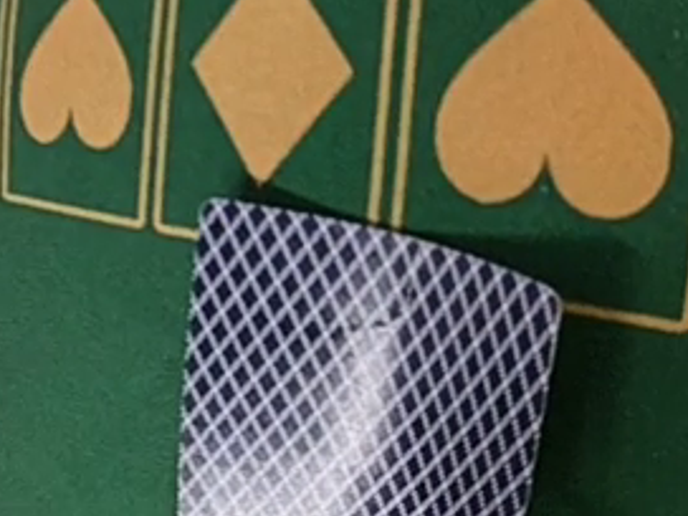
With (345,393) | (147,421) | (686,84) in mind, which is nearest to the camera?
(686,84)

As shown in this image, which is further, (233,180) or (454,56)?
(233,180)

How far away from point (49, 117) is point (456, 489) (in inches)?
4.00

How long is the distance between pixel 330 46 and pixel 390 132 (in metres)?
0.016

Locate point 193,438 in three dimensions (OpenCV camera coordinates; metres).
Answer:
(-0.025, 0.029, 0.137)

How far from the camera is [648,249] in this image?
0.101 meters

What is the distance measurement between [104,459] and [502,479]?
8.6 centimetres

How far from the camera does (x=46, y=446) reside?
171mm

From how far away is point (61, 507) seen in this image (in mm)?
172

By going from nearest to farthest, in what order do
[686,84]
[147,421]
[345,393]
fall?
[686,84], [345,393], [147,421]

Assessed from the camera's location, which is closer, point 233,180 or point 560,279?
point 560,279

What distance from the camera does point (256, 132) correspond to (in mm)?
131

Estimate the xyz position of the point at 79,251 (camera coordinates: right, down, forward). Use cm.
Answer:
(-4.9, -0.1, 15.7)

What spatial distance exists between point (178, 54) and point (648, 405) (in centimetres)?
9.1

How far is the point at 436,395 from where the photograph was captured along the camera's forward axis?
113 mm

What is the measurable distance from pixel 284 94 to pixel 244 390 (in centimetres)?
4.5

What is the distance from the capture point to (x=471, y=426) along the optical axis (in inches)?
4.36

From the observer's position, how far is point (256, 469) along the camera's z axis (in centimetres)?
13.1

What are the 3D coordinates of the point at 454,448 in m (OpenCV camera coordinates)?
(0.014, 0.025, 0.113)

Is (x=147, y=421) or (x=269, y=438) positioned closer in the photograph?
(x=269, y=438)

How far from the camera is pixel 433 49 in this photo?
0.113 metres

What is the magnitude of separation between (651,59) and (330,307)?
0.180 feet

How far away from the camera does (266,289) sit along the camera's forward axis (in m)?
0.126
